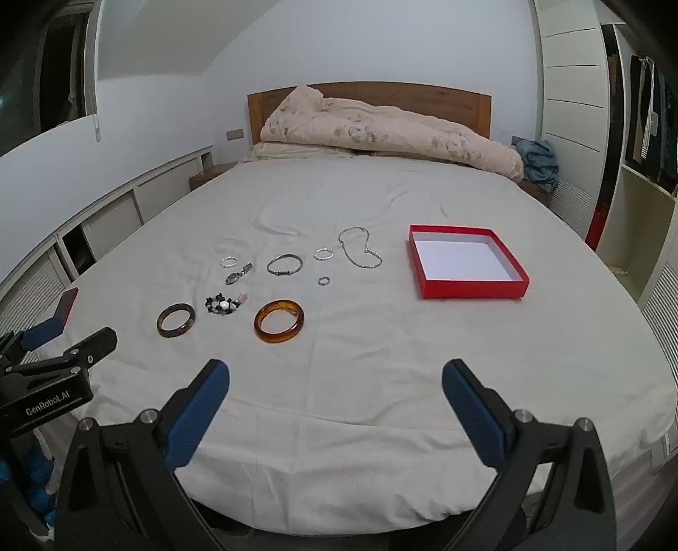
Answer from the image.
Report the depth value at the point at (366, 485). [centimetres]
roughly 19.3 centimetres
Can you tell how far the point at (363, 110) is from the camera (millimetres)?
roughly 1433 millimetres
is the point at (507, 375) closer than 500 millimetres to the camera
yes
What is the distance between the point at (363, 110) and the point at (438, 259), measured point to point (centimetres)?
roughly 144.6 centimetres
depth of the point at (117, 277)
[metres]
roughly 0.519 metres
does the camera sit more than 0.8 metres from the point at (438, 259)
no
